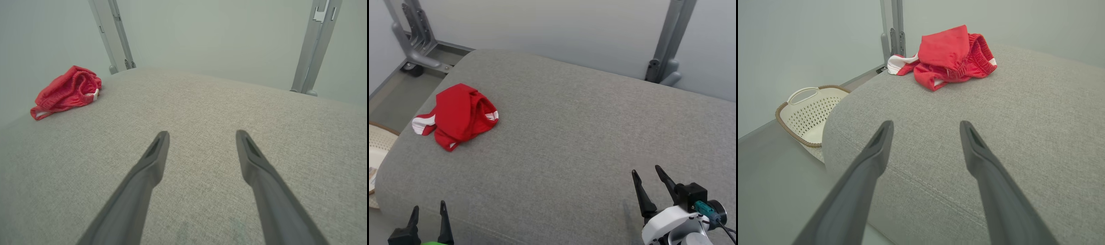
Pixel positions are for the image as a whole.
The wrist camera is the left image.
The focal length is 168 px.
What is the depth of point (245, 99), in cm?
33.4
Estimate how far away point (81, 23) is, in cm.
84.2
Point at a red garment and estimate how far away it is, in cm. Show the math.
Pixel: (68, 91)
Edge pixels: (53, 80), (73, 108)
Span in pixels = √((73 − 53)² + (108 − 80)²) = 34 px
Real span ≈ 7.4 cm
Depth = focal length × real span / span in pixels = 168 × 7.4 / 34 = 36.6 cm
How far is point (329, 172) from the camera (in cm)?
18.6
